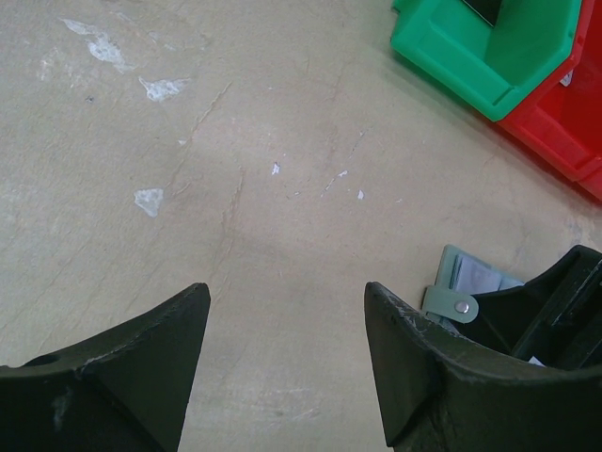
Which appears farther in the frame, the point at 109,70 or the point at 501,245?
the point at 501,245

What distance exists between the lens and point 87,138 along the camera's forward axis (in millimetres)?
209

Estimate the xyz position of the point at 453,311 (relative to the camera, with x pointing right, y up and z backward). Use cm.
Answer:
(11.3, -6.2, -27.7)

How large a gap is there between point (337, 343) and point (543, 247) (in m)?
0.254

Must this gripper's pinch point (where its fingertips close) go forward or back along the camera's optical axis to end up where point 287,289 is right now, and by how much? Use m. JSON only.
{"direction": "forward", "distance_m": 0.108}

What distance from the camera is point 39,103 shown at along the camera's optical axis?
20.0cm

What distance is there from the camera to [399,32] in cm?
26.8

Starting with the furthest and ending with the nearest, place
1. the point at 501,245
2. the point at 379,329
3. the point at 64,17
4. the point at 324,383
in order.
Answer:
1. the point at 501,245
2. the point at 324,383
3. the point at 64,17
4. the point at 379,329

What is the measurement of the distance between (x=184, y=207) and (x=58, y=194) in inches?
2.68

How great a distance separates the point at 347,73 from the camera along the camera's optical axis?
28.4 centimetres

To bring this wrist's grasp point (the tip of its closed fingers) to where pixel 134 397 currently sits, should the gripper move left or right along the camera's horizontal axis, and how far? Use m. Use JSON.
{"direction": "left", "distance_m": 0.030}

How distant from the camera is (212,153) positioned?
0.782 ft

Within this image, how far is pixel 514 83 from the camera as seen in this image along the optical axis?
0.299m

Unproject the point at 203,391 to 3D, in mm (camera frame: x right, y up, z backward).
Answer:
(-65, -103, -231)

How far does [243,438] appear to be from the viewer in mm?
240

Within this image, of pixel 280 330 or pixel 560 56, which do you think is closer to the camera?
pixel 280 330

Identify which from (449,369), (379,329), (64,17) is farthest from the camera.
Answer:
(64,17)

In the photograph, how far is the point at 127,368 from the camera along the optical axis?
7.8 cm

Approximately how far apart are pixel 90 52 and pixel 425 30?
222 millimetres

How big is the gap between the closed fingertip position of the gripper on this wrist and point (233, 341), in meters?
0.111

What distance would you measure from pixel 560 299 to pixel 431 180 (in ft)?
0.456

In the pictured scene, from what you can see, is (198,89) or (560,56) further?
(560,56)

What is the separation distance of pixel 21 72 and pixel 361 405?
0.306 m

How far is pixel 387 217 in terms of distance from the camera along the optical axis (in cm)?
29.4

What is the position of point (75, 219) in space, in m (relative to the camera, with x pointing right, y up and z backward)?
(-0.130, 0.005, -0.205)

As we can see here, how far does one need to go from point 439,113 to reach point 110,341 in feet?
1.038

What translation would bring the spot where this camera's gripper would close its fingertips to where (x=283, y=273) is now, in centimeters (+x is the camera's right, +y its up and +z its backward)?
(-0.7, -0.6, -10.8)
